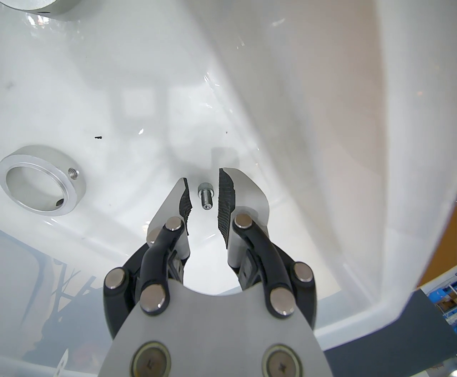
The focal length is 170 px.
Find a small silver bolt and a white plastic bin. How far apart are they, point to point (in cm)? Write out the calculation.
Small silver bolt: at (205, 196), depth ≈ 12.9 cm
White plastic bin: at (321, 106), depth ≈ 11.2 cm
Gap across the image ≈ 10.1 cm
Depth gap = 12.9 − 11.2 = 1.7 cm
Straight-line distance = √(gap across the image² + depth gap²) = √(10.1² + 1.7²) = 10.2 cm
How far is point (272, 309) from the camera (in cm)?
5.4
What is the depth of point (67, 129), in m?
0.103
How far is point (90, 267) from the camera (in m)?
0.186
